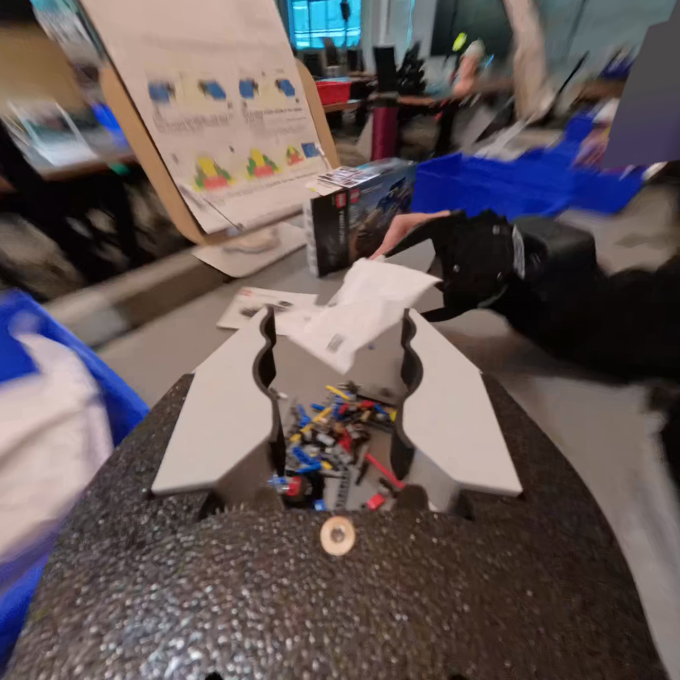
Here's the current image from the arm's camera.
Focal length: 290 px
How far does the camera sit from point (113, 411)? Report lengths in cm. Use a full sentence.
The depth of point (113, 411) is 32.7 centimetres.
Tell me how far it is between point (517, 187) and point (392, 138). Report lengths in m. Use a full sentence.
As the crow flies, point (517, 187) to point (392, 138) is 0.333 metres.
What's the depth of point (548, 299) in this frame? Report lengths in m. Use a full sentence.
The depth of point (548, 299) is 0.179 metres.
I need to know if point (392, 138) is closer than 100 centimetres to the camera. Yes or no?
Yes
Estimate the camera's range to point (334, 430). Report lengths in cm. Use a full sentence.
The range from the camera to point (334, 430) is 30.5 centimetres.
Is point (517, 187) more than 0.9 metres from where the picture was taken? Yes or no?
No
